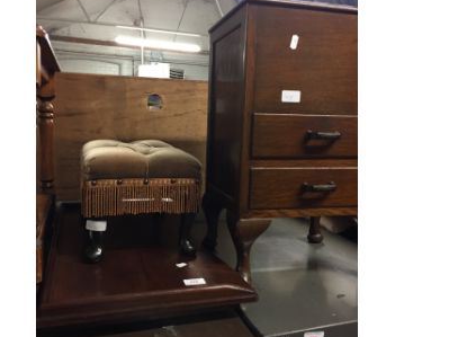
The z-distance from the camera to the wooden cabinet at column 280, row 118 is 105 centimetres.
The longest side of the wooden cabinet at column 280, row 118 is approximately 65 centimetres.
